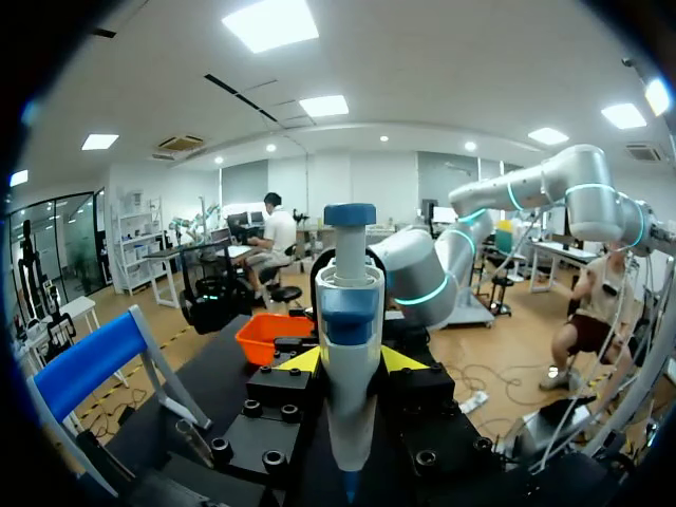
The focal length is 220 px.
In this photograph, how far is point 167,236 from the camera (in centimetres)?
387.9

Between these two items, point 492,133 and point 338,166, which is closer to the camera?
point 492,133

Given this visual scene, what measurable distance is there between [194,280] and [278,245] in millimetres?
1170

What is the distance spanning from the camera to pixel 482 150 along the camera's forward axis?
12.717 feet

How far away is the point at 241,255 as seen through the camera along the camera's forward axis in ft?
6.786

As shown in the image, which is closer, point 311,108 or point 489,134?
point 311,108

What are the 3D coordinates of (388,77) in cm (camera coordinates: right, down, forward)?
(45.3, -204.3, 182.2)

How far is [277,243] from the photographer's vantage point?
8.185ft

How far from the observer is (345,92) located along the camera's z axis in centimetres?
222.7

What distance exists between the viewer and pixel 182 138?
2.584 m

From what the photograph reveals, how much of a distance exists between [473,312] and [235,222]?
559.5 centimetres

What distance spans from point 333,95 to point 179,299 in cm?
360.7

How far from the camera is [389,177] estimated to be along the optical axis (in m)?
4.981

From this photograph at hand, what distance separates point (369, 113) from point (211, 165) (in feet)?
14.008

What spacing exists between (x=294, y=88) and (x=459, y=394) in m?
3.362

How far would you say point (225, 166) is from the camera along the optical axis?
5156 millimetres

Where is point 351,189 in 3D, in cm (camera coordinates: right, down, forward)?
(9.7, -172.3, 512.0)

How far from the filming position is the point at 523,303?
2.329 metres

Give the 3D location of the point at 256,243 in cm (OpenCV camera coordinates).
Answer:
(-104.1, -21.6, 241.6)

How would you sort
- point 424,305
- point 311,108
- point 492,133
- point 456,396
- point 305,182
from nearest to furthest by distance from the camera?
point 424,305, point 456,396, point 311,108, point 492,133, point 305,182

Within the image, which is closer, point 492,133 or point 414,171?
point 492,133

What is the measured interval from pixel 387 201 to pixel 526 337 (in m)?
4.217

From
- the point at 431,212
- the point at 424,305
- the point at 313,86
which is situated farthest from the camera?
the point at 431,212
